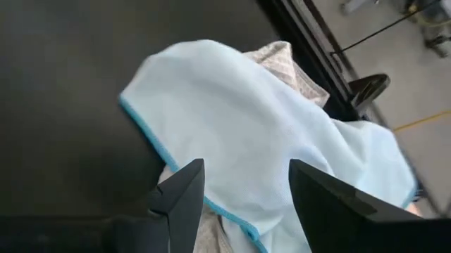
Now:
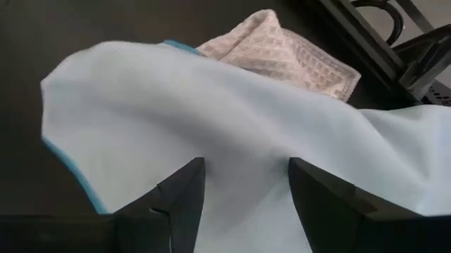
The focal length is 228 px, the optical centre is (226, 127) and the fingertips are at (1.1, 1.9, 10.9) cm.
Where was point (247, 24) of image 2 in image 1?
[271, 48]
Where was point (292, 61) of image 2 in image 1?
[294, 76]
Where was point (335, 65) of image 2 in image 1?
[313, 85]
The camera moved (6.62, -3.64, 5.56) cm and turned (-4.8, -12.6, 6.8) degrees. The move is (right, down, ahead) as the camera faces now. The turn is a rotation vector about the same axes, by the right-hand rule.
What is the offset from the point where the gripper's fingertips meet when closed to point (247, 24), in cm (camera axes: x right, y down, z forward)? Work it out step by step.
Match in image 1: (271, 48)
Lens distortion: small
Corrected for the turn = (271, 48) rotated by (4.8, 12.6, -6.8) degrees = (317, 11)
Parallax in x = 317 - 247 = 70 px
Pixels from centre = 317 - 226 = 91 px
Depth = (focal length * move right - pixels from centre * move ahead) / parallax = (228 * 6.62 - 91 * 5.56) / 70 = (1509.36 - 505.96) / 70 = 1003.4 / 70 = 14.3 cm
Right of the camera = (x - centre x) * depth / focal length = (247 - 226) * 14.3 / 228 = 1.3 cm
Down from the camera = (y - centre y) * depth / focal length = (24 - 127) * 14.3 / 228 = -6.5 cm
Offset = (right, down, depth) - fingertips = (1.3, -6.5, 14.3) - (1.1, 1.9, 10.9) = (0.2, -8.4, 3.4) cm
Is that point where the fingertips would close? no
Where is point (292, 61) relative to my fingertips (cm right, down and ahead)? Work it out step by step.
Match in image 1: (294, 76)
Lens distortion: small
Corrected for the turn = (294, 76) rotated by (4.8, 12.6, -6.8) degrees = (347, 38)
Parallax in x = 347 - 292 = 55 px
Pixels from centre = 347 - 226 = 121 px
Depth = (focal length * move right - pixels from centre * move ahead) / parallax = (228 * 6.62 - 121 * 5.56) / 55 = (1509.36 - 672.76) / 55 = 836.6 / 55 = 15.2 cm
Right of the camera = (x - centre x) * depth / focal length = (292 - 226) * 15.2 / 228 = 4.4 cm
Down from the camera = (y - centre y) * depth / focal length = (61 - 127) * 15.2 / 228 = -4.4 cm
Offset = (right, down, depth) - fingertips = (4.4, -4.4, 15.2) - (1.1, 1.9, 10.9) = (3.3, -6.3, 4.3) cm
Is that point where the fingertips would close? no
